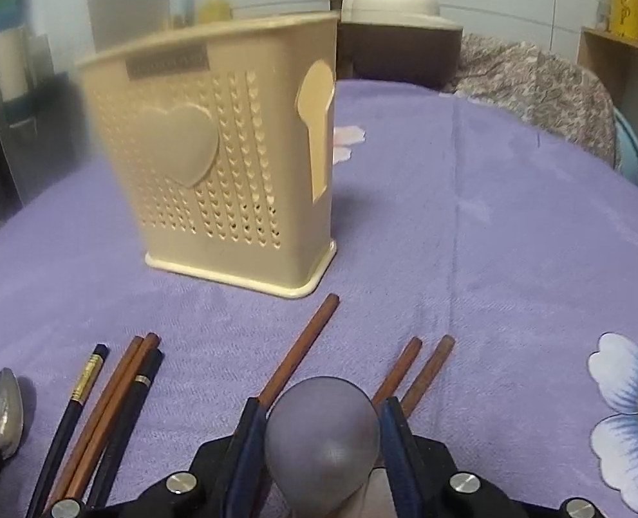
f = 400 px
Who's closer to the camera, the spot at (x=127, y=213) or the spot at (x=94, y=432)? spot at (x=94, y=432)
Which object, the spot at (x=396, y=137) or the spot at (x=120, y=29), has more distance to the camera? spot at (x=120, y=29)
The spot at (x=94, y=432) is how far from the spot at (x=42, y=155)? Report lengths in inches. No need to be exact. Digits only. 38
